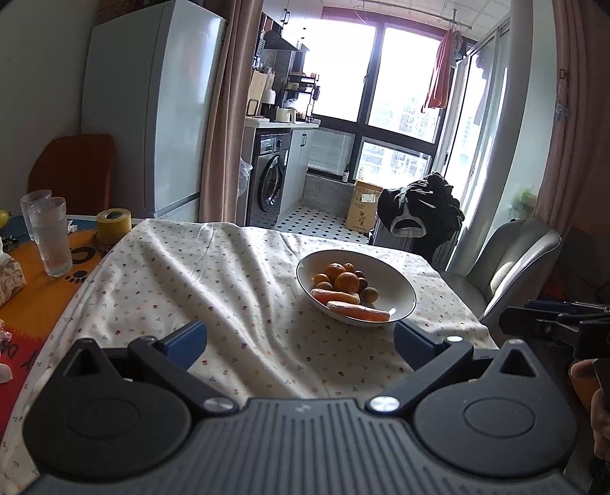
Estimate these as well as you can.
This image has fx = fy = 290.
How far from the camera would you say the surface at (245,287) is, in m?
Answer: 0.45
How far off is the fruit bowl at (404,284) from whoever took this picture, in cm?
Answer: 48
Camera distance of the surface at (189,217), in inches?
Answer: 49
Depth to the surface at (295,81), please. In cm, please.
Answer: 257
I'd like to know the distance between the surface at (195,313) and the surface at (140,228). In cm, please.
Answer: 29
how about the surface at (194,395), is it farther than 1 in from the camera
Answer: Yep.
